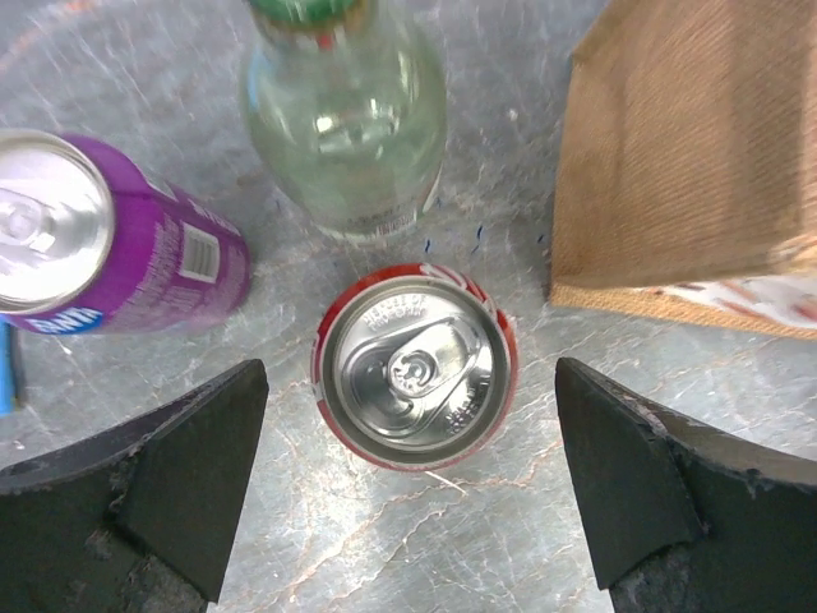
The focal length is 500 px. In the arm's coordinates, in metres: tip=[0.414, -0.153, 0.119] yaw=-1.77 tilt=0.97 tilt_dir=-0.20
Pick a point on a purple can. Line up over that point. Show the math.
Purple can: at (109, 243)
Going straight down, the gripper lands at: (408, 369)
Gap right in the picture: about -0.087 m
Gap up in the picture: about 0.038 m
Picture right, in the arm's axes = (cos(yaw), sin(yaw)) = (cos(-1.77), sin(-1.77)) = (-0.198, -0.980)
Picture up, in the arm's axes = (-sin(yaw), cos(yaw)) = (0.980, -0.198)
Move = gap right * picture right + gap up * picture up = -0.087 * (-0.198, -0.980) + 0.038 * (0.980, -0.198) = (0.054, 0.078) m
New position = tip + move = (0.414, -0.153) + (0.054, 0.078) = (0.468, -0.075) m
Length of the move = sqrt(0.054^2 + 0.078^2) = 0.095 m
Lined up to begin with (within 0.02 m)? 0.095 >= 0.02, so no
